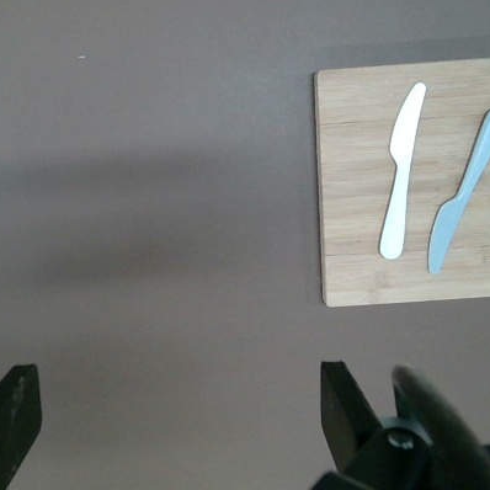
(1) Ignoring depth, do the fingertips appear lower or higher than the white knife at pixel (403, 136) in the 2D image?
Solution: Lower
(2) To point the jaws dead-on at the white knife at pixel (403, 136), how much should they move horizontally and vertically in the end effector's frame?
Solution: Right: 20.0 cm / up: 8.3 cm
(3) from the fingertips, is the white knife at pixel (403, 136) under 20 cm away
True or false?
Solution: False
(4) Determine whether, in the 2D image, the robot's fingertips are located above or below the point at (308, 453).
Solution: Above
